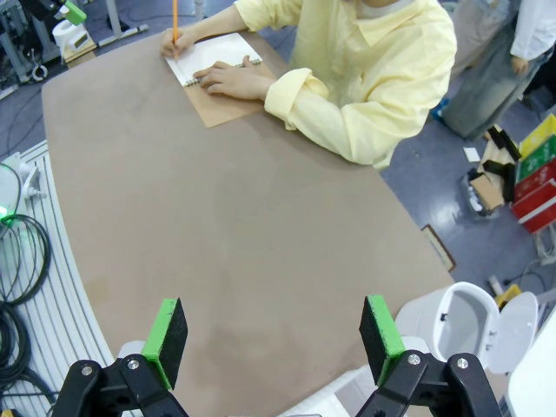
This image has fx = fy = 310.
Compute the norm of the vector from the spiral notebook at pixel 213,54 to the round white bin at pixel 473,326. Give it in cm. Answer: The distance is about 80.9 centimetres.
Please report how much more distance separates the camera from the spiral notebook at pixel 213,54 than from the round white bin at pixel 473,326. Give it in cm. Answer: The spiral notebook at pixel 213,54 is 26.2 centimetres farther back.
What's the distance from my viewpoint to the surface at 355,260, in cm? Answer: It's roughly 54.0 centimetres from the lens.
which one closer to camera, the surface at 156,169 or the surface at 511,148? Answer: The surface at 156,169 is the nearer one.
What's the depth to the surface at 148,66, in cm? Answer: I'd estimate 66.5 centimetres.
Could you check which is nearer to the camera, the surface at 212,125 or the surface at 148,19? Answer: It looks like the surface at 212,125 is nearer.
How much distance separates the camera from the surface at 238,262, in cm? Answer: The surface at 238,262 sits about 51.0 centimetres away.
